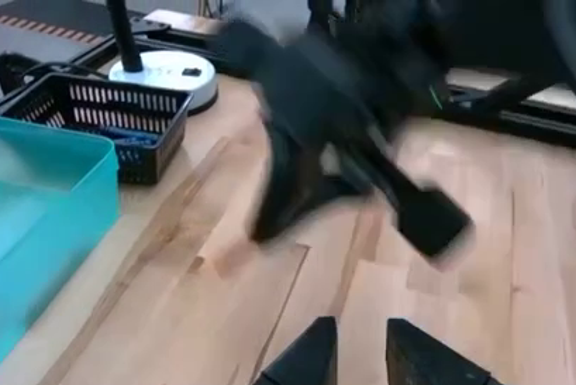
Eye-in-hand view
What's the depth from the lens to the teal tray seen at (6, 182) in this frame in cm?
around 42 cm
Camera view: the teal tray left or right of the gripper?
left
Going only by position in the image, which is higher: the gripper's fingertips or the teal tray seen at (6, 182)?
the teal tray seen at (6, 182)
